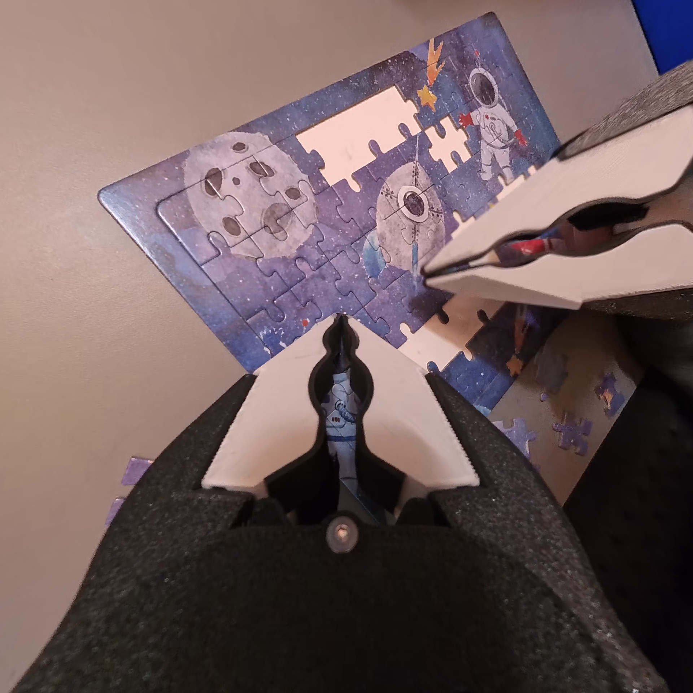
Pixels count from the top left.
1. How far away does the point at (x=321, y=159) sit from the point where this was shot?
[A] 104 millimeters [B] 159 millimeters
[B]
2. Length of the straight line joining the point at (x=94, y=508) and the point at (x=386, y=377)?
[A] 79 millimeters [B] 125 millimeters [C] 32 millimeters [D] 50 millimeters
[B]
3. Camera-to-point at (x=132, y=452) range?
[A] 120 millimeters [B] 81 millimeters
[A]
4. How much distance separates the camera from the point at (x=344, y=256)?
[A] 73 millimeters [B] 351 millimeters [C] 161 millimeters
[C]
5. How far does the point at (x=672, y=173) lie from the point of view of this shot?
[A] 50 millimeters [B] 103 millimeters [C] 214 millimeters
[B]
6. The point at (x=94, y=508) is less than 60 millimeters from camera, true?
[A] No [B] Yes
[A]
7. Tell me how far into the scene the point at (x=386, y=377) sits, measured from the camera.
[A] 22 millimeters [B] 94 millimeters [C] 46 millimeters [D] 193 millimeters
[B]
